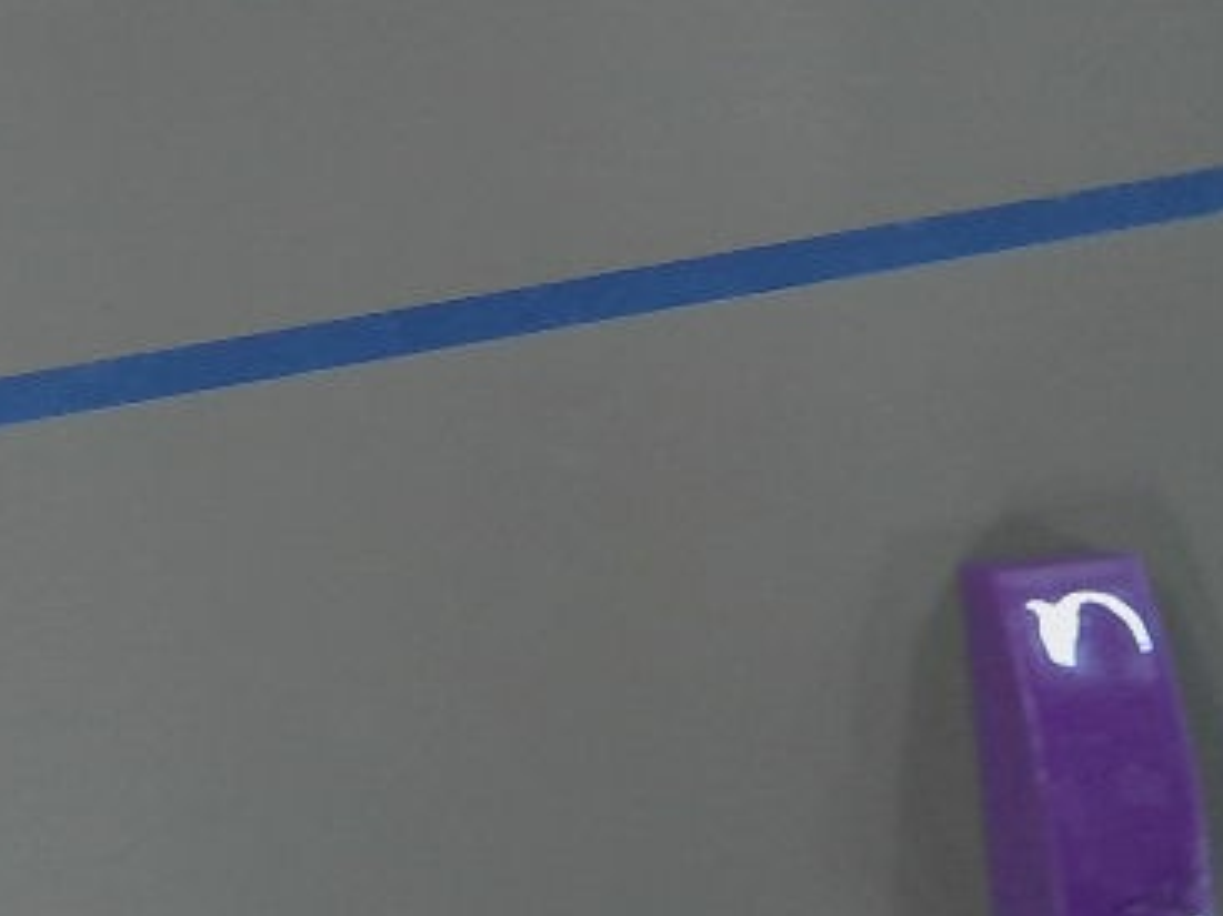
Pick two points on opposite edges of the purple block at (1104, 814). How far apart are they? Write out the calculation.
Actual span ≈ 4.4 cm
Endpoints: (987, 841), (1198, 794)
Span in the image = sqrt((1198 - 987)^2 + (841 - 794)^2) = 216 px
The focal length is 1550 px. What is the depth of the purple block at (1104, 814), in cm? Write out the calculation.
Depth = focal length * actual span / span in the image = 1550 * 4.4 / 216 = 31.6 cm
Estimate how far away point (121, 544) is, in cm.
32.4
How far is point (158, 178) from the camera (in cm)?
32.5
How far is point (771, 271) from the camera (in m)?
0.332
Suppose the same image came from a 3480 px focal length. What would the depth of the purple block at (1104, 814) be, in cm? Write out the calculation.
Depth = focal length * actual span / span in the image = 3480 * 4.4 / 216 = 70.9 cm
